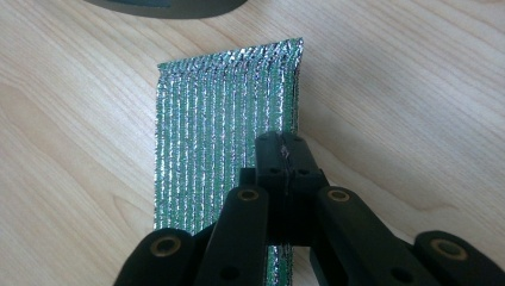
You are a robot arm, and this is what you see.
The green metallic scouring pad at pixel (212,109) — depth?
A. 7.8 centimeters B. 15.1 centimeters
B
